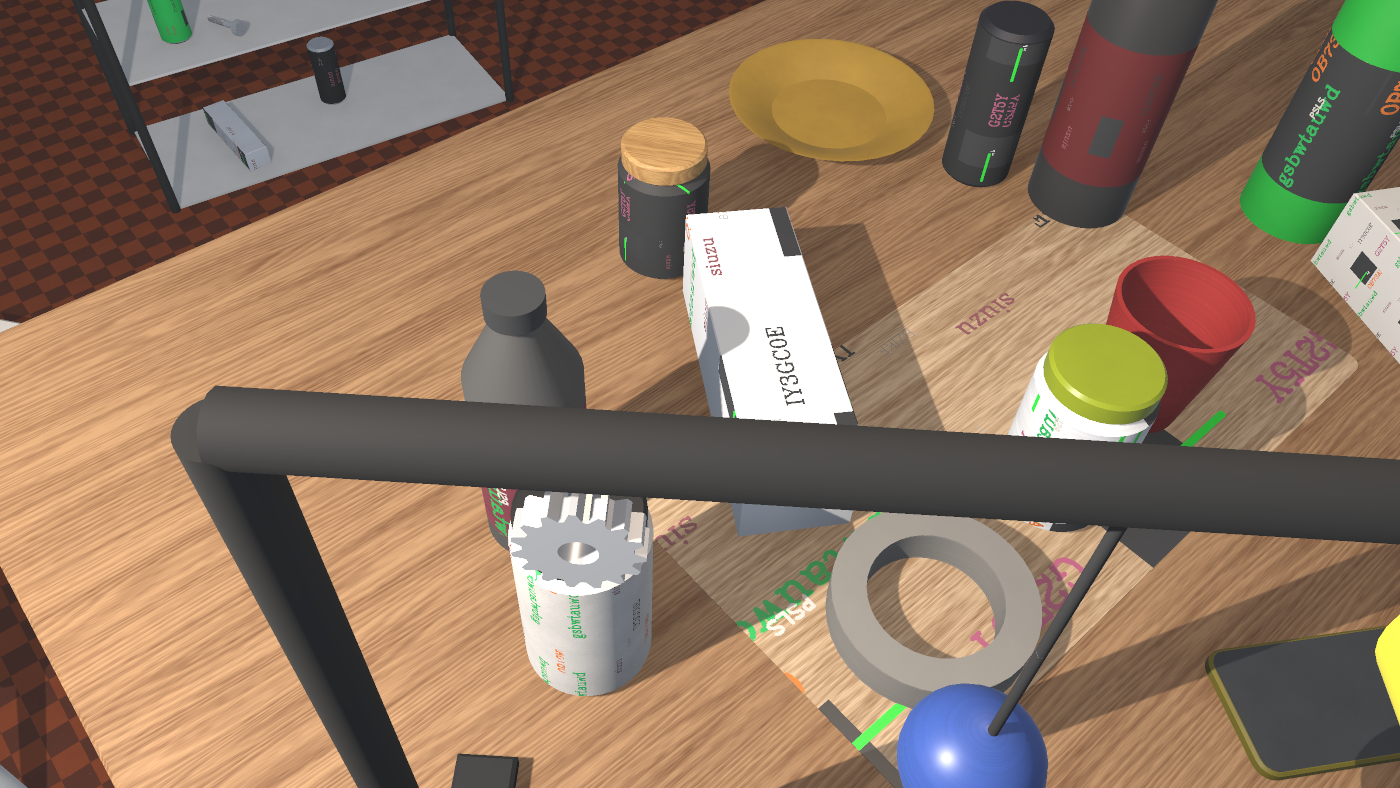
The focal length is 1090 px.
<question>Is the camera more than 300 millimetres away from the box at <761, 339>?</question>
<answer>Yep</answer>
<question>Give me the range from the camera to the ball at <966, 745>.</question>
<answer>301 millimetres</answer>
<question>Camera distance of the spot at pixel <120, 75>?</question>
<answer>1860 millimetres</answer>
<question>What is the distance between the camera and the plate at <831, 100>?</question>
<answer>919 millimetres</answer>
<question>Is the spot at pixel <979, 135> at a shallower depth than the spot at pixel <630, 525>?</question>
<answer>Nope</answer>
